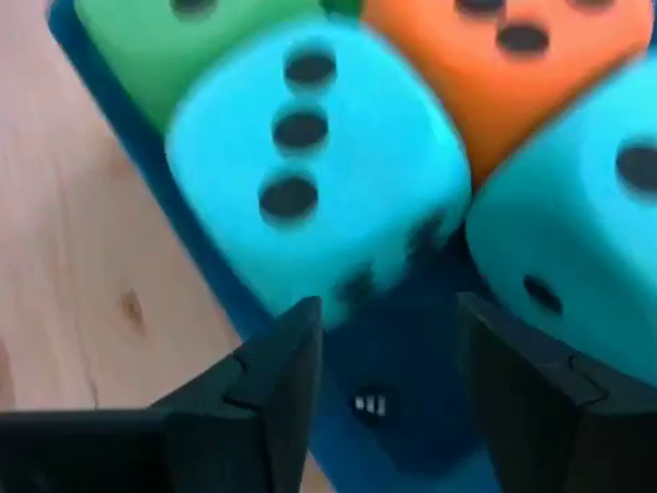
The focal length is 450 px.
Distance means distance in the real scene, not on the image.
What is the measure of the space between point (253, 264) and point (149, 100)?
0.077m

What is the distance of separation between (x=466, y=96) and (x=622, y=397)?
3.95 inches

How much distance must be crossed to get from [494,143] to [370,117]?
0.041 metres

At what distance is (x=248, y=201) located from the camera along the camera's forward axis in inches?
5.03

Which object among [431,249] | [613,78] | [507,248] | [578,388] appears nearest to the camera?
[578,388]

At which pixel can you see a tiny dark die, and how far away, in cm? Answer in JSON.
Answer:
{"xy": [371, 403], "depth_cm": 18.0}

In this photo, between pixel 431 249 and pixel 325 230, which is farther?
pixel 431 249

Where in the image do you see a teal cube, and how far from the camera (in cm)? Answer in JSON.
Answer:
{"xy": [310, 151], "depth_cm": 12.9}

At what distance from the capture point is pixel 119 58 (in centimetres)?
15.6

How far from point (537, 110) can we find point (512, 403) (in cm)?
9.3

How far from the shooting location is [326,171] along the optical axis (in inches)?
4.98

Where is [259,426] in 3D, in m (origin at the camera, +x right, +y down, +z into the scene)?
(-0.009, 0.024, 0.060)

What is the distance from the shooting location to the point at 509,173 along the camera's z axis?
0.130 m

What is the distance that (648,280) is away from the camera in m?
0.104

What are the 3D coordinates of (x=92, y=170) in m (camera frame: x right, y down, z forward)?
(-0.123, -0.040, 0.239)

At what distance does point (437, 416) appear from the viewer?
0.578 ft

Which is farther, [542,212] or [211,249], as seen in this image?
[211,249]

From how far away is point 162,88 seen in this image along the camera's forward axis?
0.506 feet

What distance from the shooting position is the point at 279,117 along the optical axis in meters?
0.134
